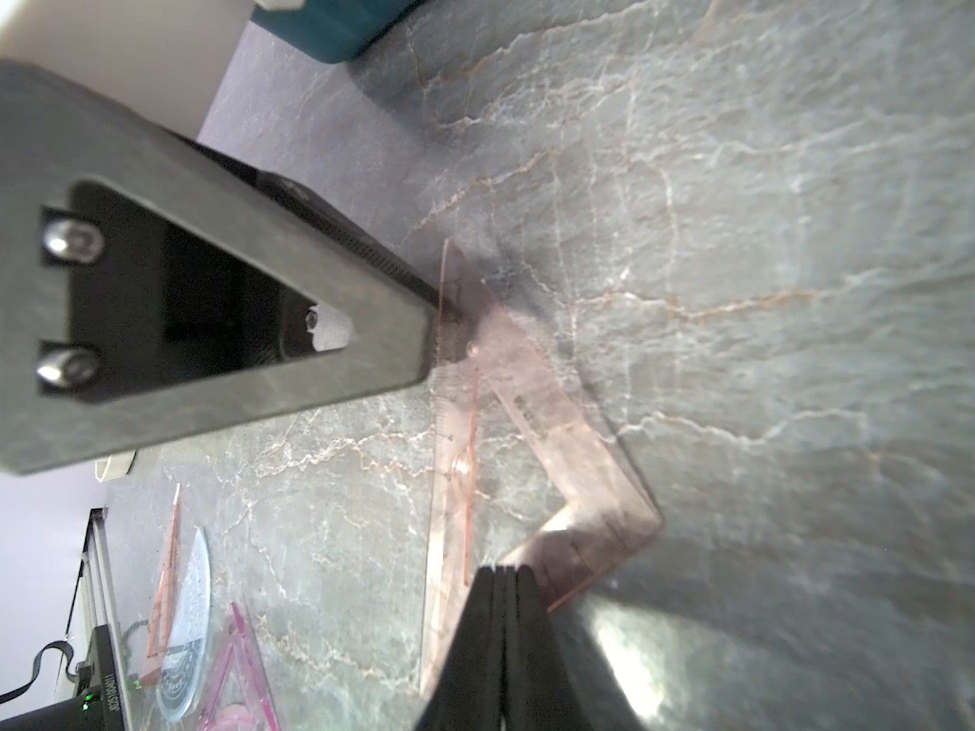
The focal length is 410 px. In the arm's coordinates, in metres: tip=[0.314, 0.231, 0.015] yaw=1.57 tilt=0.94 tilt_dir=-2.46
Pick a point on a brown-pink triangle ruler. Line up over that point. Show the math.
Brown-pink triangle ruler: pixel (609, 520)
Going straight down, the gripper lands at: (526, 585)
Gap right in the picture: about 0.023 m
Gap up in the picture: about 0.017 m
Picture right, in the arm's axes = (cos(yaw), sin(yaw)) = (cos(1.57), sin(1.57)) = (0.001, 1.000)
Picture up, in the arm's axes = (-sin(yaw), cos(yaw)) = (-1.000, 0.001)
Move = gap right * picture right + gap up * picture up = 0.023 * (0.001, 1.000) + 0.017 * (-1.000, 0.001) = (-0.017, 0.023) m
New position = tip + move = (0.314, 0.231) + (-0.017, 0.023) = (0.297, 0.254) m
Length of the move = sqrt((-0.017)^2 + 0.023^2) = 0.029 m
Lined up to begin with (within 0.02 m)? 0.029 >= 0.02, so no
